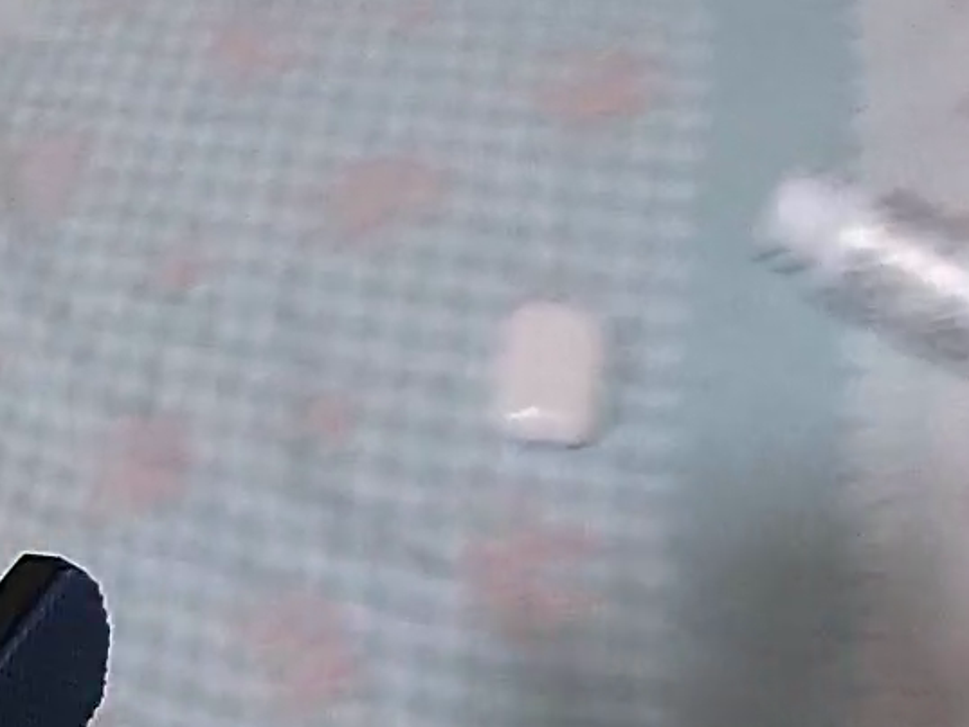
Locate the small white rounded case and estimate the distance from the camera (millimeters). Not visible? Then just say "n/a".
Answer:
<552, 375>, 444 mm
